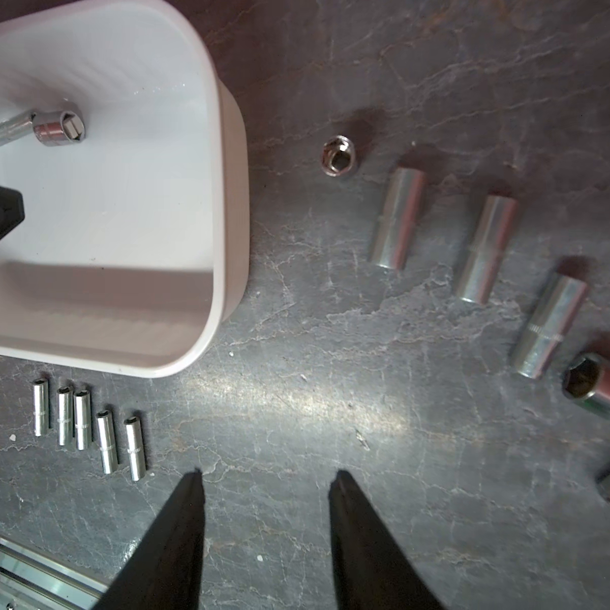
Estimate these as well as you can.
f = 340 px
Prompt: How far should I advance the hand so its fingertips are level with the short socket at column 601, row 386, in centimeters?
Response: 5.7 centimeters.

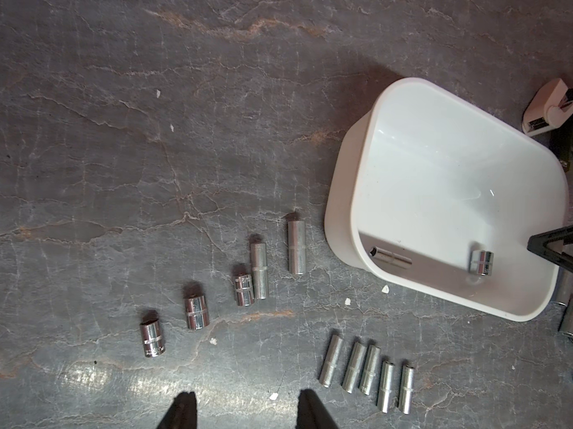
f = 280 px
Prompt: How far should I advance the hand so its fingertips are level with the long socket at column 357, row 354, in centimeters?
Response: 14.5 centimeters.

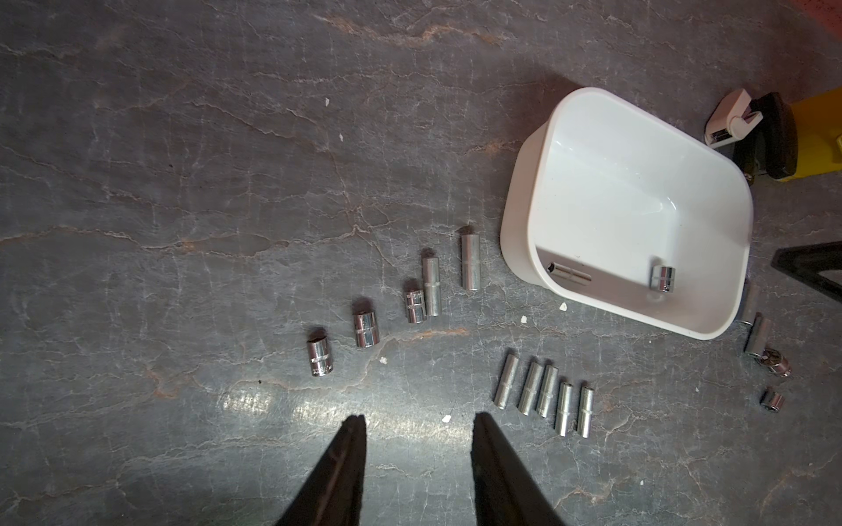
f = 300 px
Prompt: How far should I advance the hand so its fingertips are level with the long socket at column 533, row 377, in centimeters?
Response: 14.7 centimeters.

